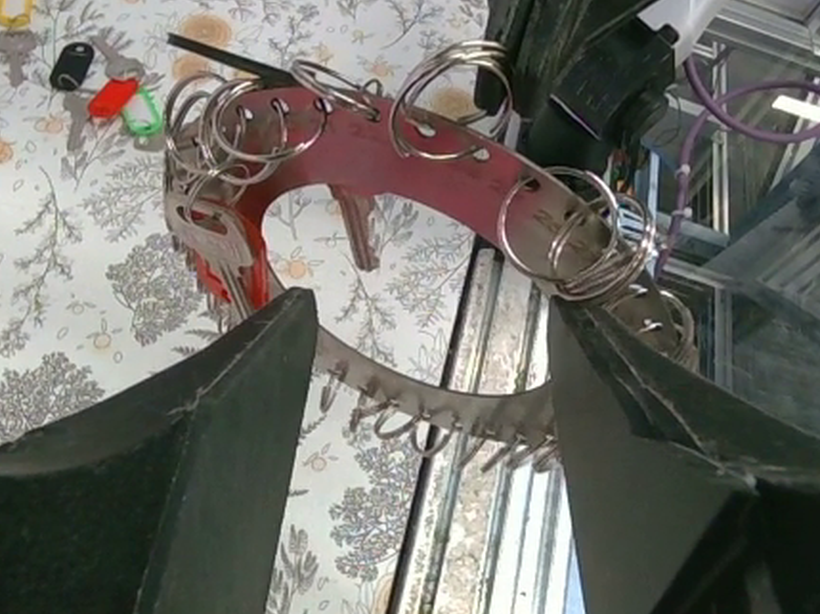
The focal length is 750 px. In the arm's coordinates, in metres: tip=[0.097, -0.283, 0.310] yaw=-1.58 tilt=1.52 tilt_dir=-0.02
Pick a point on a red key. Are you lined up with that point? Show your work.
Red key: at (111, 98)
Going straight down, the gripper lands at: (304, 587)
Offset right in the image ≈ -0.169 m
Offset up in the image ≈ 0.296 m
Image right, in the arm's axes = (cos(yaw), sin(yaw)) = (cos(-1.58), sin(-1.58)) = (-0.009, -1.000)
Image up, in the arm's axes = (-sin(yaw), cos(yaw)) = (1.000, -0.009)
Move = offset right · image right + offset up · image up = -0.169 · (-0.009, -1.000) + 0.296 · (1.000, -0.009) = (0.298, 0.166) m
Goal = tip + move = (0.097, -0.283) + (0.298, 0.166) = (0.395, -0.117) m
Length of the move = √(0.298² + 0.166²) = 0.341 m
Lined up (within 0.02 m)? 0.341 ≥ 0.02, so no
